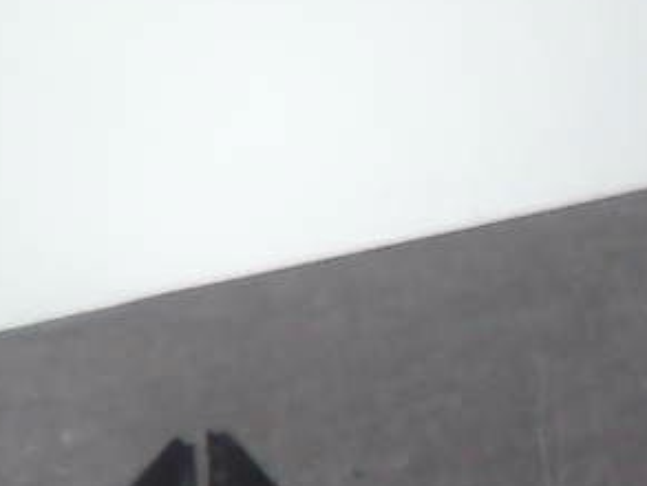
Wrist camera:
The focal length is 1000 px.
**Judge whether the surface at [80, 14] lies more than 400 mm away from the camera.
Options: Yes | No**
Yes

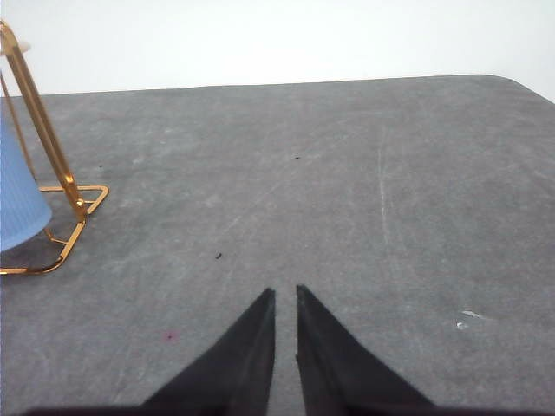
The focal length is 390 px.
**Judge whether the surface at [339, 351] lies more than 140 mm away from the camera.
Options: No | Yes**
No

